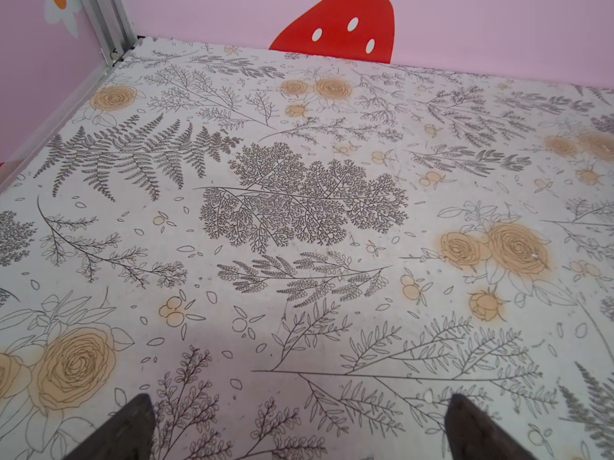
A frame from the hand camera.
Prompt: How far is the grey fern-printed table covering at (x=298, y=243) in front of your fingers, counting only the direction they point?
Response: about 11.0 cm

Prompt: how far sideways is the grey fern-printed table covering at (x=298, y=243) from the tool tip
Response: left by 0.4 cm

